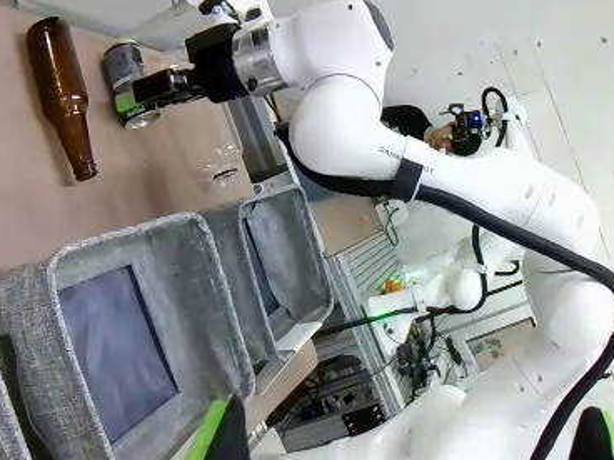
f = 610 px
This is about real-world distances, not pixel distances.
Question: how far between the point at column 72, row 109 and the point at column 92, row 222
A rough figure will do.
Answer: about 13 cm

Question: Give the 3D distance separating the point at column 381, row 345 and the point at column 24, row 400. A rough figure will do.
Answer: about 170 cm

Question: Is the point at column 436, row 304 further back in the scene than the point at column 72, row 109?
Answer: yes

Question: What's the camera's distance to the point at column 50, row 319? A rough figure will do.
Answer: about 42 cm

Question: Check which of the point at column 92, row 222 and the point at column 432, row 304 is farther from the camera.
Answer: the point at column 432, row 304

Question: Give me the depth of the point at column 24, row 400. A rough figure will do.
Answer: about 43 cm

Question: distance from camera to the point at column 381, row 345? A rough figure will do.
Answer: about 205 cm

